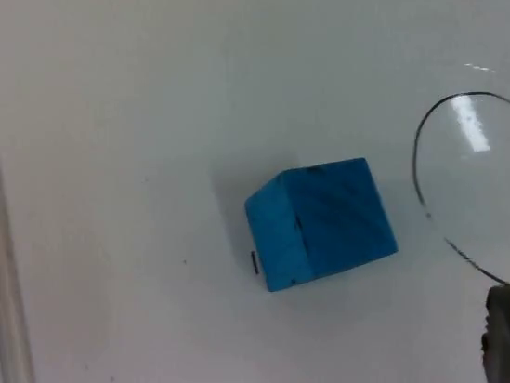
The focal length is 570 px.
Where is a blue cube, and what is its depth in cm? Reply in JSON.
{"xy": [319, 221], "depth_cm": 25.9}
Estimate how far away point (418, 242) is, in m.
0.351
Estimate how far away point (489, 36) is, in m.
0.466
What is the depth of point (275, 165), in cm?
32.6
